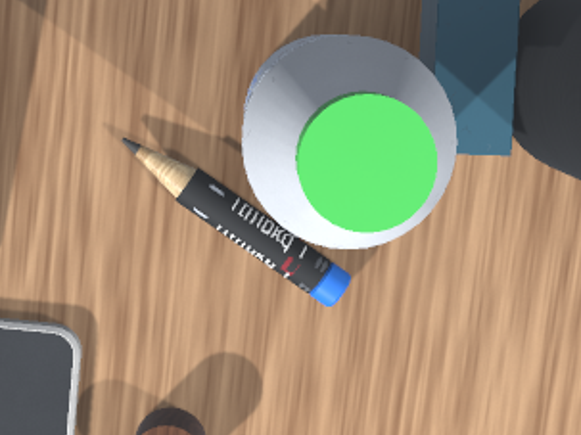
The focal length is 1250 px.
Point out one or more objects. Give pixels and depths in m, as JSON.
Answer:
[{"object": "marker", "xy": [246, 227], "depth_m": 0.424}, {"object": "bottle", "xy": [348, 140], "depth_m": 0.269}, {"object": "block", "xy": [474, 58], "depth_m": 0.394}]

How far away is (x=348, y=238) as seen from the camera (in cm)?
31.3

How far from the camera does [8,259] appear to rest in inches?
17.20

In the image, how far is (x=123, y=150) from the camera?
43.3cm

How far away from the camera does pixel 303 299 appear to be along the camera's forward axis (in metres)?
0.442

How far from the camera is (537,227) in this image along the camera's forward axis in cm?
44.1
